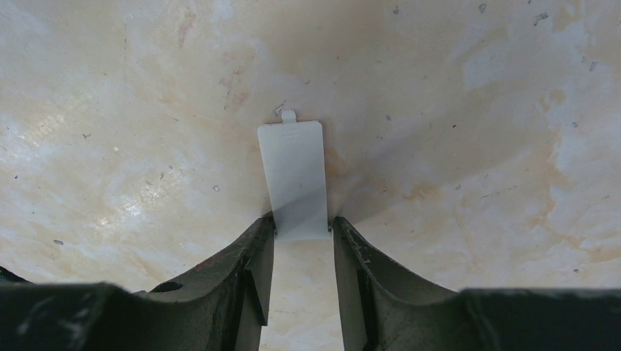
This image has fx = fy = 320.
Seen from the camera, of the surface at (548, 167) and the surface at (275, 265) the further one is the surface at (275, 265).
Between the surface at (193, 220) and the surface at (232, 123), the more distant from the lens is the surface at (193, 220).
The z-distance from the camera to the surface at (243, 73) is 4 inches.
The surface at (559, 139) is at a depth of 5 inches.
Measured from the camera, the surface at (360, 104) is 5 inches away.
Measured point to point, the surface at (275, 265) and the surface at (232, 123) are 3 inches apart.
The Euclidean distance from the surface at (360, 104) to the surface at (193, 220) measures 4 inches.
